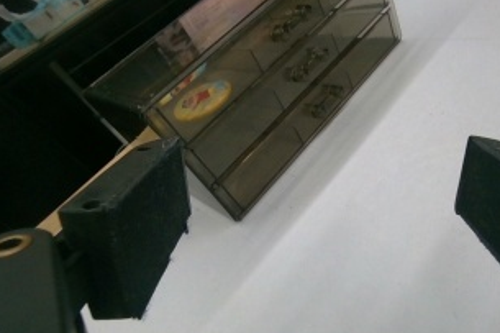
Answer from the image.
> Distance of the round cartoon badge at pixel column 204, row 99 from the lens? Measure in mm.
I'd estimate 220 mm.
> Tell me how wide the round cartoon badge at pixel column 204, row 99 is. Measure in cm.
Approximately 1.8 cm.
